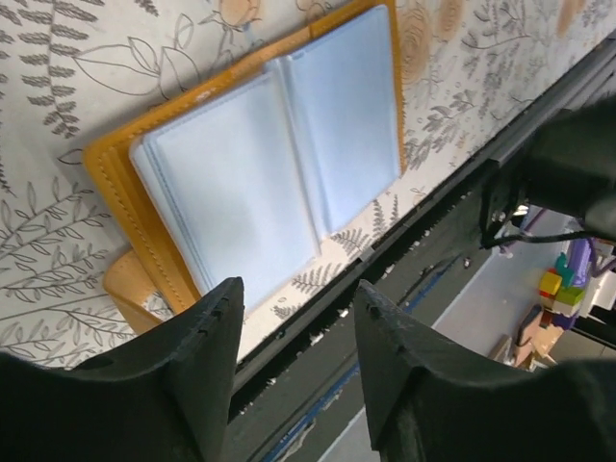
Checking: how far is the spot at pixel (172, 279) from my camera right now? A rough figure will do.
6 inches

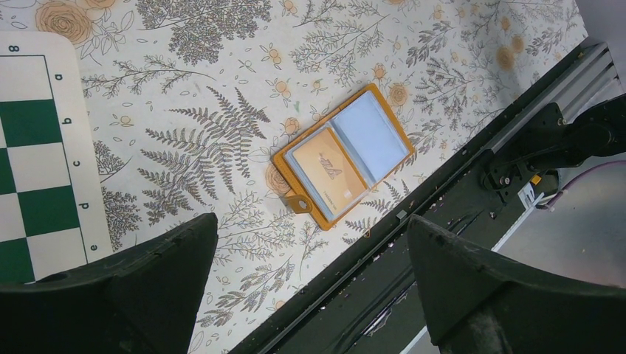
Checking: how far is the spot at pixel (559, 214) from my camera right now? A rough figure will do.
21 inches

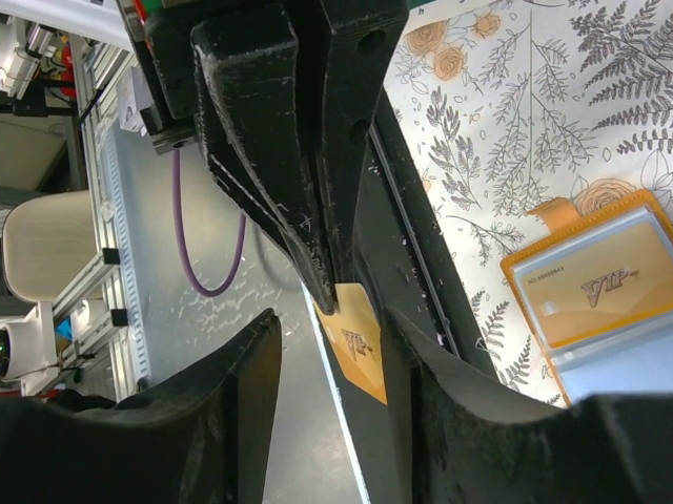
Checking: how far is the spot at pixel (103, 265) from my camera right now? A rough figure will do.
29 inches

